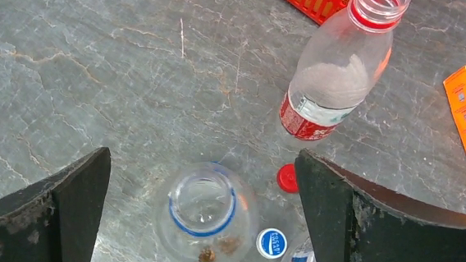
<question>Before the grasp: does the blue bottle cap @ [271, 243] fit within a 0.014 m grip aperture?</question>
<answer>no</answer>
<question>How far does the camera sit from the red cap @ [287, 182] (m)? Just the number.</question>
<answer>0.358</answer>
<question>Which of these two is further from the camera: the nearly plain bottle @ [344, 59], the blue bottle cap @ [271, 243]?</question>
<answer>blue bottle cap</answer>
